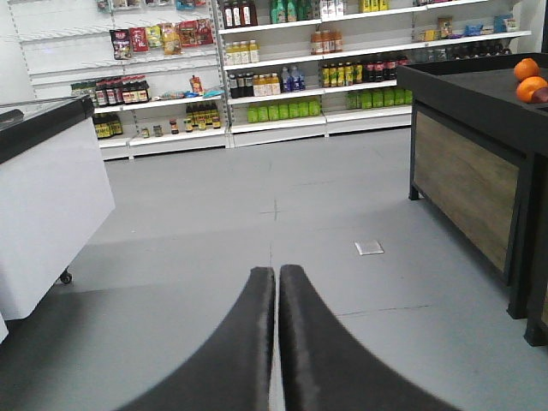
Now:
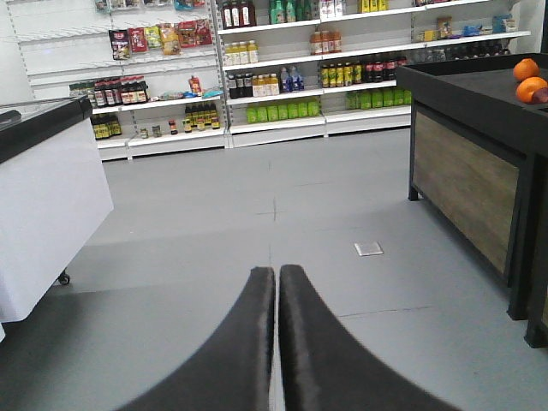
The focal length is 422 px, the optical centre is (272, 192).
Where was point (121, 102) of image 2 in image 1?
[122, 101]
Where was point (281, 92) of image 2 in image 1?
[282, 91]
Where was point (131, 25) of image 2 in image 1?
[132, 24]
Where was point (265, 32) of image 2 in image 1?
[266, 31]
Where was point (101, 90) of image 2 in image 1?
[102, 89]
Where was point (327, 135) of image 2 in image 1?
[328, 135]
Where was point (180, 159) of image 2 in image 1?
[181, 159]
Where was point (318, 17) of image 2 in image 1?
[318, 17]
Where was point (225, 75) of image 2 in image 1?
[226, 75]
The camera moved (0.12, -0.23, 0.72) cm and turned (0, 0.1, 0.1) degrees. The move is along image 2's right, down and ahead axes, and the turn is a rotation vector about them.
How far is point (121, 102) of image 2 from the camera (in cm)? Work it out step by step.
In image 1: (122, 101)
Lens distortion: small
Corrected for the turn = (122, 101) rotated by (0, -0.1, -0.1) degrees = (121, 101)
Parallax in y = 101 - 102 = -1 px, too small to triangulate
Depth ≈ 387.1 cm
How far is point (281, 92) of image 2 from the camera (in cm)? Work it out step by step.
In image 1: (282, 91)
Lens distortion: small
Corrected for the turn = (282, 91) rotated by (0, -0.1, -0.1) degrees = (281, 91)
Parallax in y = 91 - 92 = -1 px, too small to triangulate
Depth ≈ 385.4 cm
